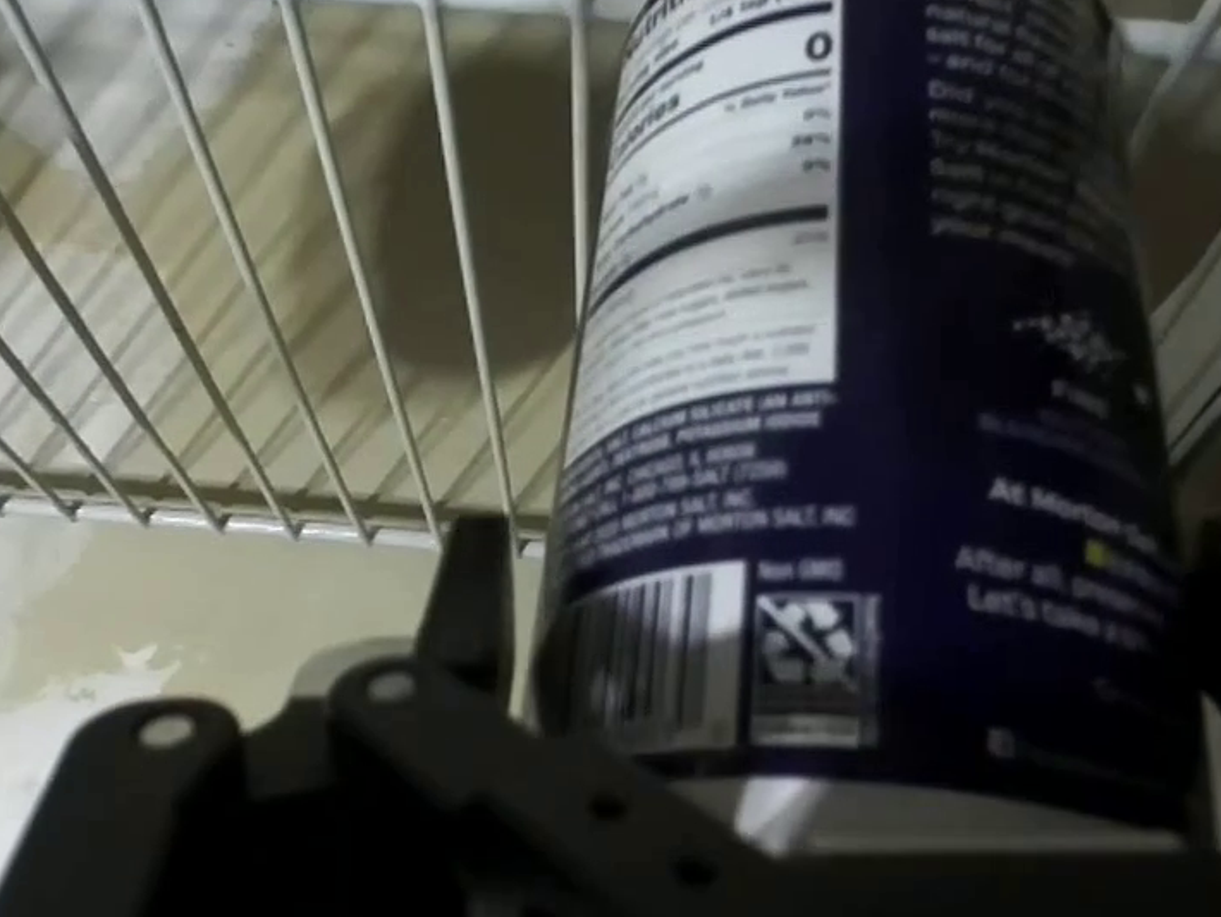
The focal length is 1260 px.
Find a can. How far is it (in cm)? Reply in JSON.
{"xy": [858, 594], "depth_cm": 12.6}
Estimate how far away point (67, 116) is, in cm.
24.5
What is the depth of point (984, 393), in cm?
13.6
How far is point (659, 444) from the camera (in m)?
0.144
